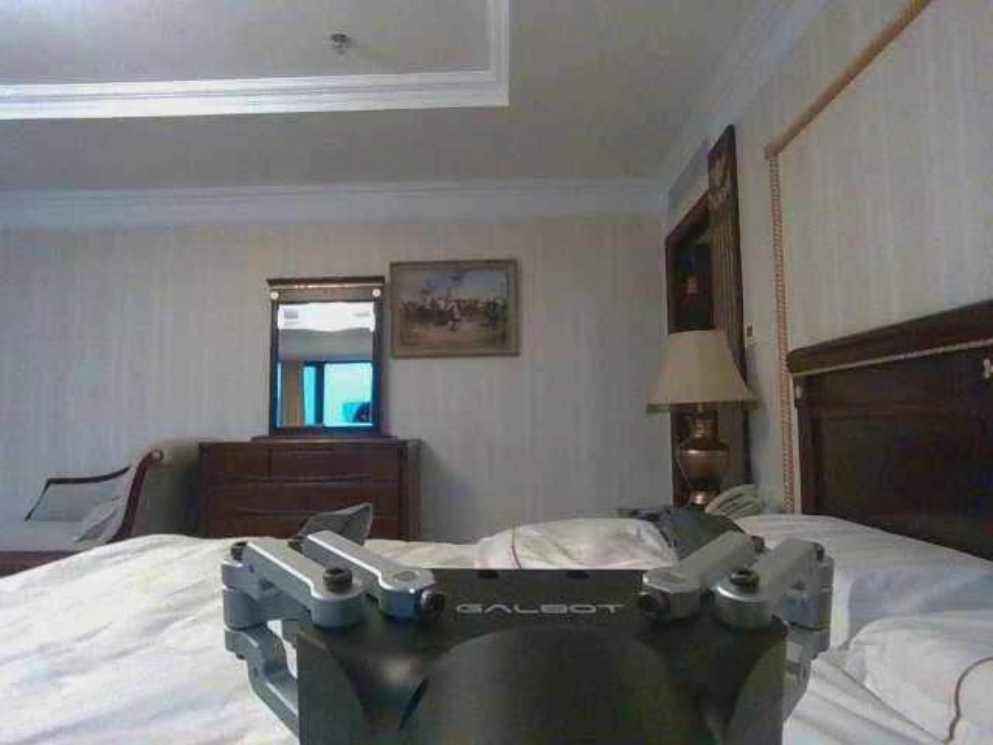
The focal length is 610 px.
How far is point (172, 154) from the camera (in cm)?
337.9
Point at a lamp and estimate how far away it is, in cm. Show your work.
Location: (698, 376)
Opposite edges: (672, 336), (728, 463)
Span in the image = sqrt((728 - 672)**2 + (463 - 336)**2) = 139 px
Actual span ~ 55.5 cm
Depth = focal length * actual span / span in the image = 610 * 55.5 / 139 = 243.6 cm
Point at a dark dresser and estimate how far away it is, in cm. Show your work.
Location: (264, 485)
Opposite edges: (200, 488), (418, 488)
Span in the image = 418 - 200 = 218 px
Actual span ~ 117.8 cm
Depth = focal length * actual span / span in the image = 610 * 117.8 / 218 = 329.6 cm
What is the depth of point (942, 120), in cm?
138.3
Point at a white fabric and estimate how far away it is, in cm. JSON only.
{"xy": [888, 575], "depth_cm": 110.7}
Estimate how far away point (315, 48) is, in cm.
264.2
